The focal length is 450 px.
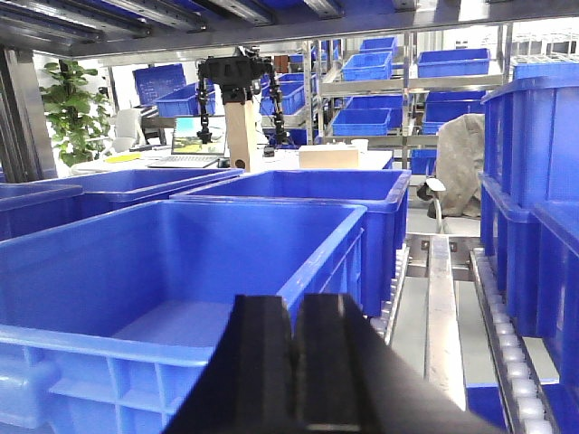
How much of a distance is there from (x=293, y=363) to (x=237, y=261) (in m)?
0.551

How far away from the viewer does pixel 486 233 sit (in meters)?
0.867

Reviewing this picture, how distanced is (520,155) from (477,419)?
0.565 meters

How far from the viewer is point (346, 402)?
0.264 feet

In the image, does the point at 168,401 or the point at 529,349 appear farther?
the point at 529,349

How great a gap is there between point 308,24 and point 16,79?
0.711m

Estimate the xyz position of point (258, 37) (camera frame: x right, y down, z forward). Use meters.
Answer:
(-0.065, -0.354, 0.955)

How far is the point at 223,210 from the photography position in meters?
0.631

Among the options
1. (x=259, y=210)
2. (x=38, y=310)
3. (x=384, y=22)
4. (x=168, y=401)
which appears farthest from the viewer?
(x=384, y=22)

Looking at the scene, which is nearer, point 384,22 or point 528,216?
point 528,216

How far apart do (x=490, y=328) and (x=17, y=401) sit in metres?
0.574

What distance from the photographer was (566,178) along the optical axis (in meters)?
0.534

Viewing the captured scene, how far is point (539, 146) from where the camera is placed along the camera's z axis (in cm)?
53.7

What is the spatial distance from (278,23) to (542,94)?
1.897 ft

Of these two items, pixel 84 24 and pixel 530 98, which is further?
pixel 84 24

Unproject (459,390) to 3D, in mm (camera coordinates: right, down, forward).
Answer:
(170, 188, 445)

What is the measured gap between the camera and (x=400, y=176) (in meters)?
0.890

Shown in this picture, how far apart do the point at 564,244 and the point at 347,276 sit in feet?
0.719

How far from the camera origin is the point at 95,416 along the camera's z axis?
265mm

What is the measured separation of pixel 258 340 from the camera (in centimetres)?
9.7

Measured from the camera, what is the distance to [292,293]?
300 mm

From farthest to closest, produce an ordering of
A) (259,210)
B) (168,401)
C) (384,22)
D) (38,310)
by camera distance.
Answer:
(384,22) → (259,210) → (38,310) → (168,401)

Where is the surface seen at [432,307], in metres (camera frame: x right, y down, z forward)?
(0.203, 0.149, 0.628)
